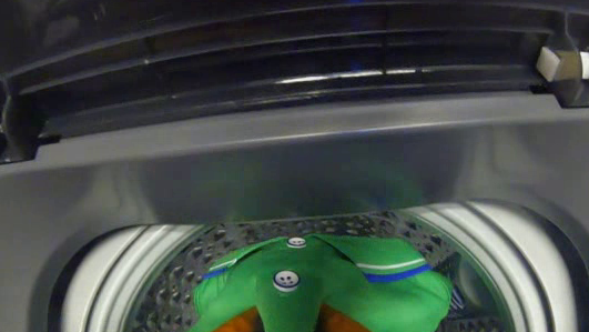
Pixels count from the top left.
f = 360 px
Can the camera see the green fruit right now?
no

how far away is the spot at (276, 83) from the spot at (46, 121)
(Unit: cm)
9.6 cm

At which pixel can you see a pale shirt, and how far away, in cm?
not in this picture

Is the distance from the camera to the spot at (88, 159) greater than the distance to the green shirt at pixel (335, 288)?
no

